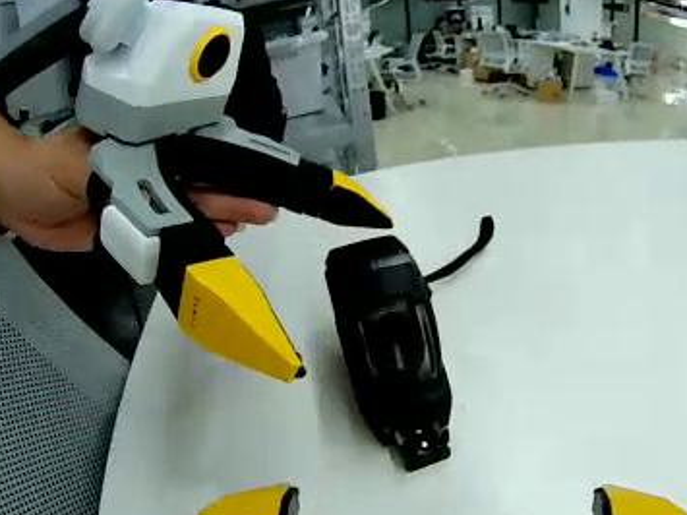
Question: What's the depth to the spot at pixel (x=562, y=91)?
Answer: I'd estimate 3331 millimetres.

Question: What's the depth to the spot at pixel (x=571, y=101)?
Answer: I'd estimate 3252 millimetres.

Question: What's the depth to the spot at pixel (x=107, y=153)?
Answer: I'd estimate 150 millimetres.

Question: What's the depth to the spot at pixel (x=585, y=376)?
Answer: I'd estimate 201 millimetres.

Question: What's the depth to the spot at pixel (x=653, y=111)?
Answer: I'd estimate 2879 millimetres.

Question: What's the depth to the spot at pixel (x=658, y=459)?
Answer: I'd estimate 142 millimetres.

